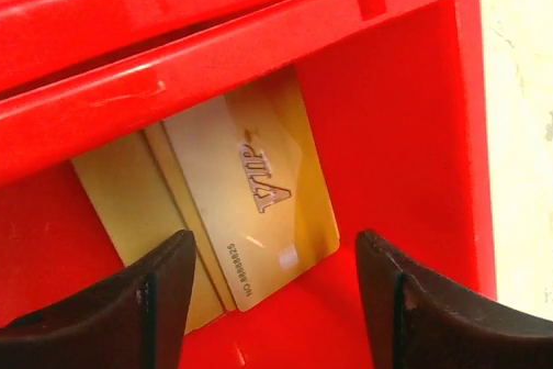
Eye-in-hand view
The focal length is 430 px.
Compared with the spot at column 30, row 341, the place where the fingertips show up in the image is higher.
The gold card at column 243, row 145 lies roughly 0.034 m from the fingertips.
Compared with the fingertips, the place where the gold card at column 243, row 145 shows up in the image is higher.
